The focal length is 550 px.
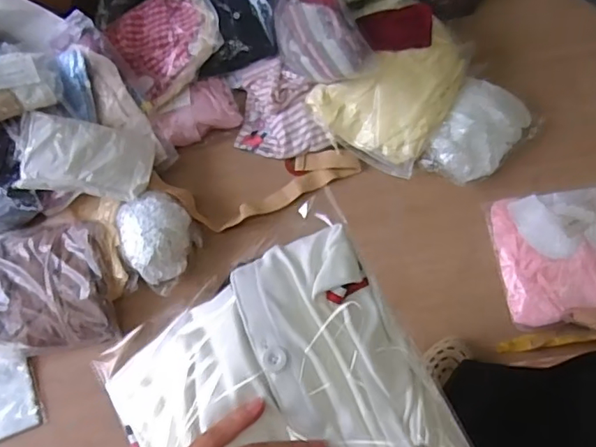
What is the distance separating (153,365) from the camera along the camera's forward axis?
0.424 m

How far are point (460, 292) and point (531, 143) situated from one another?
0.338 metres

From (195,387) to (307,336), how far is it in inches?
3.39

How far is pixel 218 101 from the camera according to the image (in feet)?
3.674

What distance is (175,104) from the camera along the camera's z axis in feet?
3.593

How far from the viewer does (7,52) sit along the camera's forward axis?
1039mm

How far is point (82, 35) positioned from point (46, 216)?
0.344 m

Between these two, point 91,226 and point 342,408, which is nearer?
point 342,408

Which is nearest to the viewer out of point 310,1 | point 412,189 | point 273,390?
point 273,390

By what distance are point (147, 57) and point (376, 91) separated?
46.1 centimetres

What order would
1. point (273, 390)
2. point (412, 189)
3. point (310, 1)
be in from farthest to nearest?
point (412, 189)
point (310, 1)
point (273, 390)

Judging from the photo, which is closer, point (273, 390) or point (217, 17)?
point (273, 390)

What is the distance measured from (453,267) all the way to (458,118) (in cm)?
28.2

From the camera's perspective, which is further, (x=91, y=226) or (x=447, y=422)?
(x=91, y=226)

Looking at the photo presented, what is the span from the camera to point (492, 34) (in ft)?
3.734

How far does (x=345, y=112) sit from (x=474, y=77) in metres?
0.292

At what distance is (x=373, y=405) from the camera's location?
380 mm

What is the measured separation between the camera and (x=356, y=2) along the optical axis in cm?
106.8

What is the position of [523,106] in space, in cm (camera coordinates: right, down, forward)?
(45.8, -23.8, 110.0)

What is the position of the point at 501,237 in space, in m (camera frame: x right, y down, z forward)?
(0.376, 0.025, 1.006)

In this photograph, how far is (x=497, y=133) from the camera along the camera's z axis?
1061 mm

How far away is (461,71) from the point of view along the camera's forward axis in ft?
3.486

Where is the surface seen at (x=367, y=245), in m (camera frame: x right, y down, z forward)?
(0.136, 0.043, 1.070)
